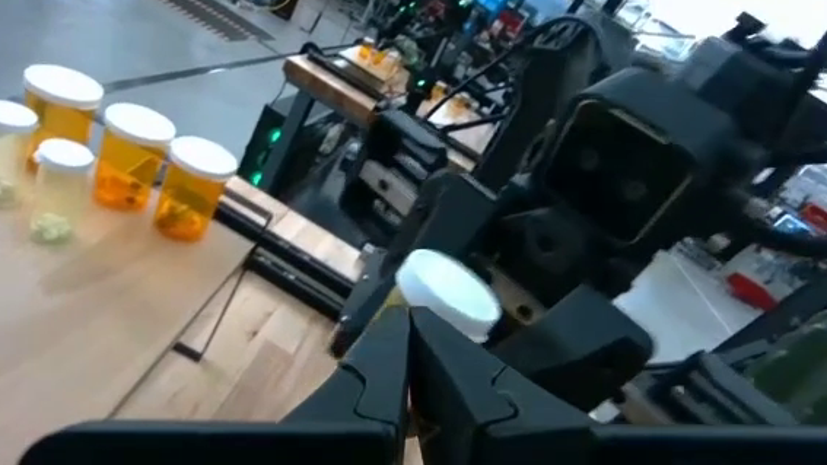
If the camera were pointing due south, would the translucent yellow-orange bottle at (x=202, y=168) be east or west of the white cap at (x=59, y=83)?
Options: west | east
west
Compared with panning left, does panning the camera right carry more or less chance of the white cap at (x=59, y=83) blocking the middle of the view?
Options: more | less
less
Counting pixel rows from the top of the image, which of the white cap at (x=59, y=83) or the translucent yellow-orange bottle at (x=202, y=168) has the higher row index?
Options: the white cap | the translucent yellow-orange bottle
the translucent yellow-orange bottle
